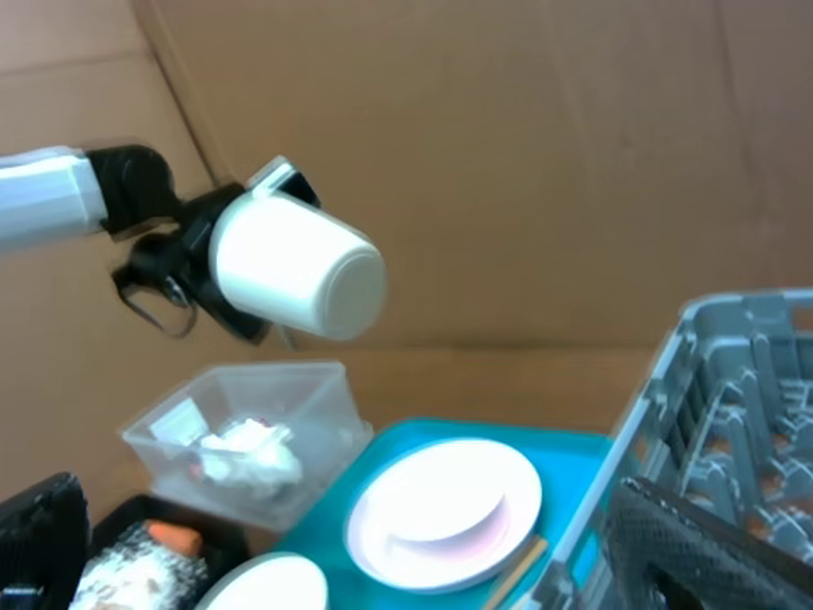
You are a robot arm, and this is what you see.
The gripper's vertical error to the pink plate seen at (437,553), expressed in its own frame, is 315 mm down.
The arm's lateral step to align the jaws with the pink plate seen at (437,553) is 75 mm to the right.
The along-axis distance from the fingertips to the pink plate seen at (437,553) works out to 263 mm.
